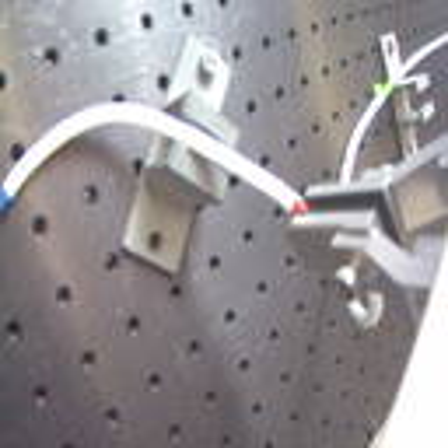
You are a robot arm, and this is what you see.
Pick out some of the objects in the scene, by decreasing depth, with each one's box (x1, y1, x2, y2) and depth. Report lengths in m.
gray bracket: [378, 32, 434, 158], 0.298 m
gray bracket: [122, 35, 238, 273], 0.162 m

